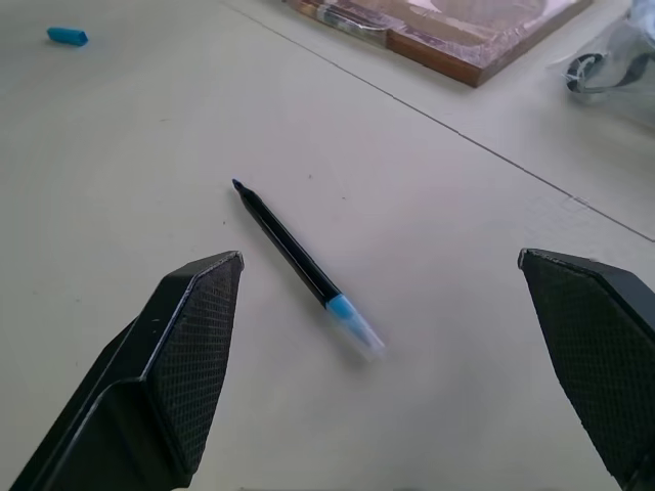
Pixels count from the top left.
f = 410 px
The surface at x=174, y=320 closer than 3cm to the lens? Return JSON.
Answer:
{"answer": false}
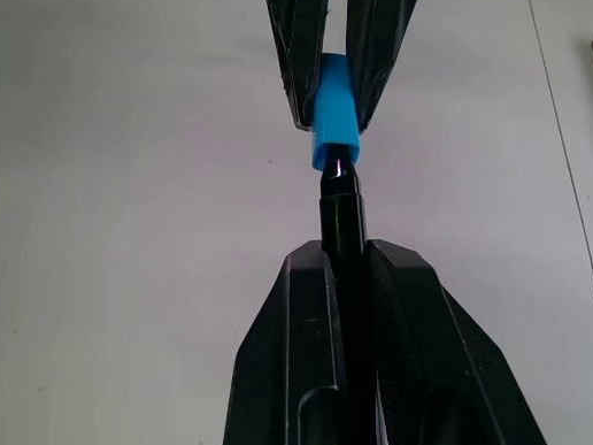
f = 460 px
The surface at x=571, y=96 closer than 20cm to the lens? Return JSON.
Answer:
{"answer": false}
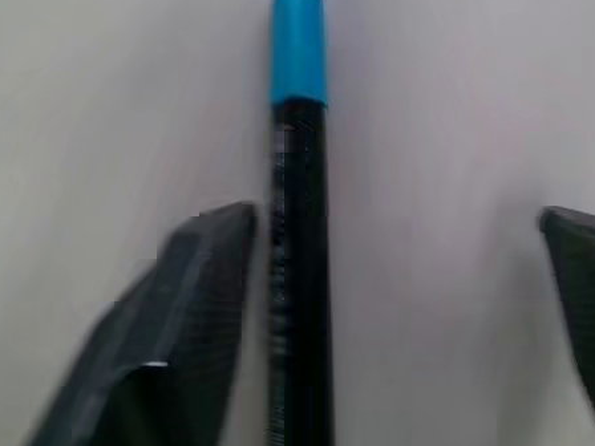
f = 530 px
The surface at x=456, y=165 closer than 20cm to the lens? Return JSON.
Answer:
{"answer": true}
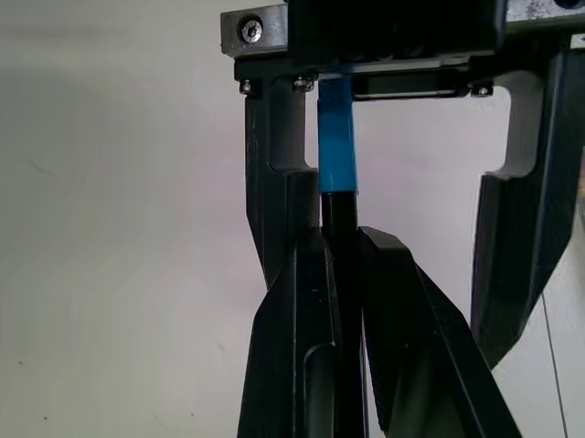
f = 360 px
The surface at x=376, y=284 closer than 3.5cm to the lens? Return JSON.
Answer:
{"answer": false}
